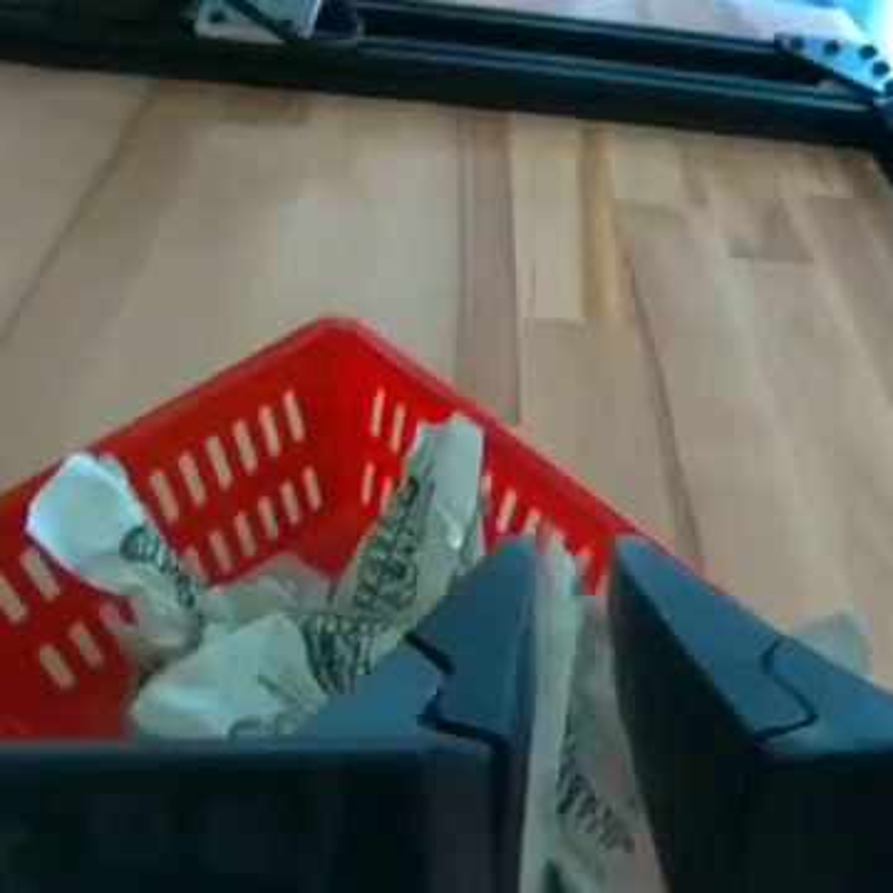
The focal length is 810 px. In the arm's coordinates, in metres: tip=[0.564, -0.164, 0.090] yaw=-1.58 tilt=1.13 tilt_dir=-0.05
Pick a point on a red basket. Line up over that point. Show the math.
Red basket: pixel (264, 457)
Spot straight below the gripper: (542, 748)
Gap right in the picture ≈ -0.064 m
Gap up in the picture ≈ 0.067 m
Picture right, in the arm's axes = (cos(yaw), sin(yaw)) = (cos(-1.58), sin(-1.58)) = (-0.009, -1.000)
Picture up, in the arm's axes = (-sin(yaw), cos(yaw)) = (1.000, -0.009)
Move = gap right × picture right + gap up × picture up = -0.064 × (-0.009, -1.000) + 0.067 × (1.000, -0.009) = (0.068, 0.063) m
New position = tip + move = (0.564, -0.164) + (0.068, 0.063) = (0.632, -0.101) m
Distance to move = √(0.068² + 0.063²) = 0.093 m
Lined up before the move (within 0.02 m)? 0.093 ≥ 0.02, so no
